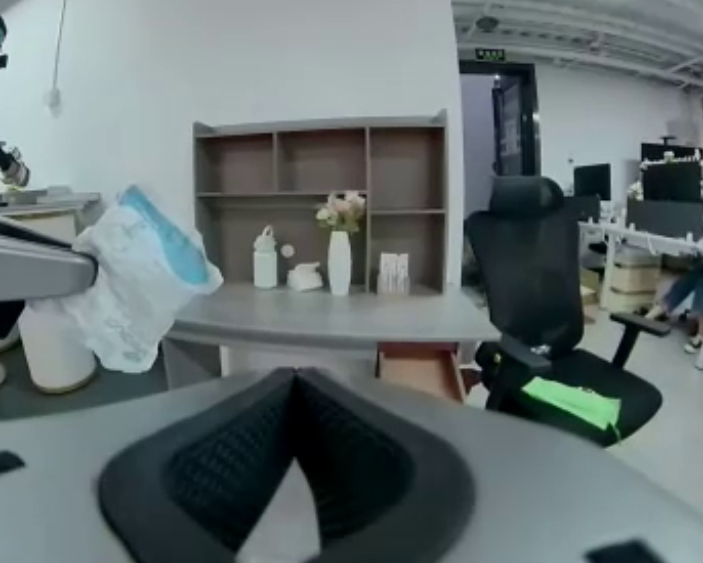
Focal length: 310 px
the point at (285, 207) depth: 1.096 m.
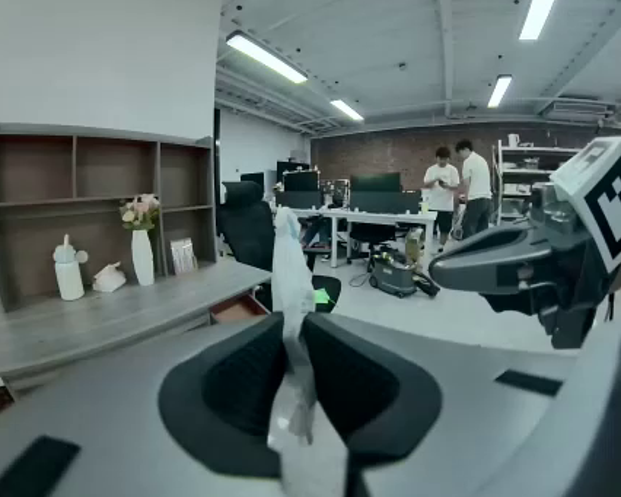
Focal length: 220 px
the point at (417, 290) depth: 2.217 m.
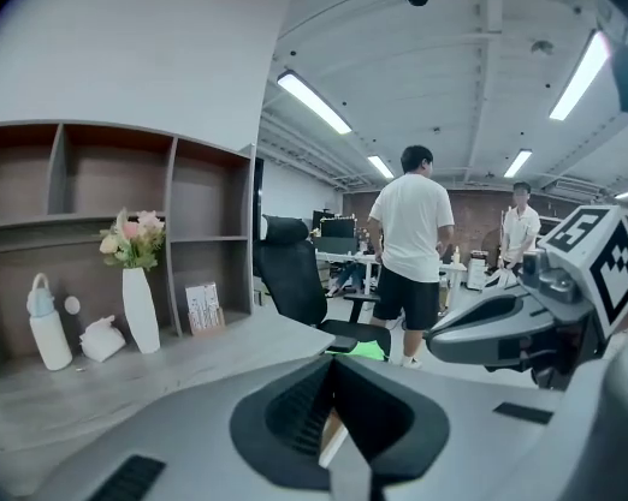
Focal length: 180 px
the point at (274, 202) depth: 3.941 m.
